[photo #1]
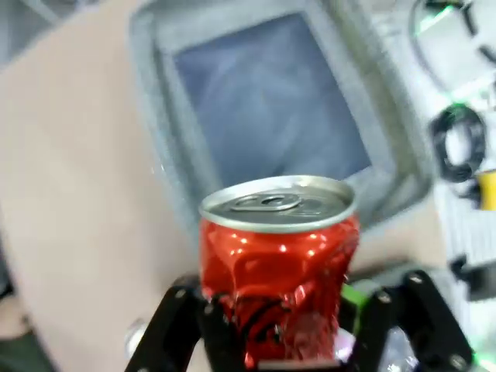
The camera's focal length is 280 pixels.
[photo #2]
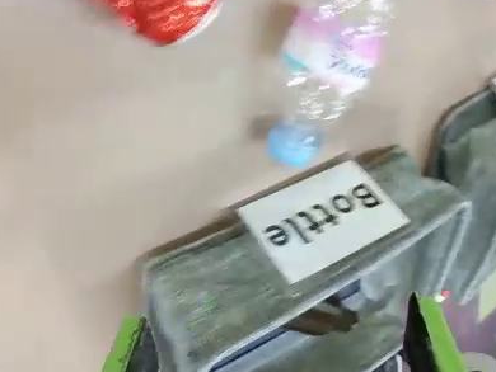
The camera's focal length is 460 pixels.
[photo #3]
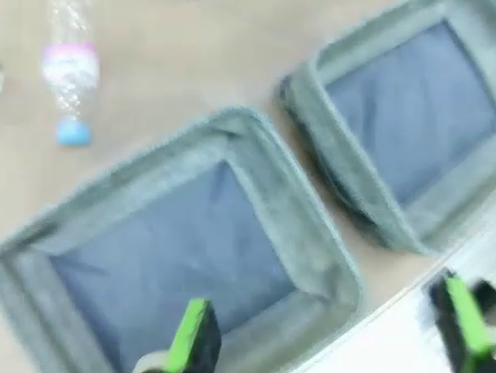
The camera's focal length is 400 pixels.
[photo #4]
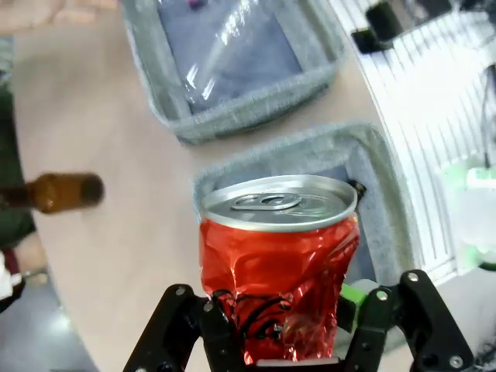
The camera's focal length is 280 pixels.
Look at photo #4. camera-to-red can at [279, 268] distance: 9.7 centimeters
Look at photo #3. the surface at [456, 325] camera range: 10.6 centimeters
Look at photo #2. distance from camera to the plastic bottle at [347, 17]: 24.0 centimeters
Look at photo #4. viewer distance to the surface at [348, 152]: 34.2 centimeters
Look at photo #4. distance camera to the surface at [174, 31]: 36.1 centimeters
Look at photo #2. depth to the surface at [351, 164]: 37.2 centimeters
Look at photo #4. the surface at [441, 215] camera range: 47.9 centimeters
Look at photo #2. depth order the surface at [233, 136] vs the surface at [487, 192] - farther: the surface at [487, 192]
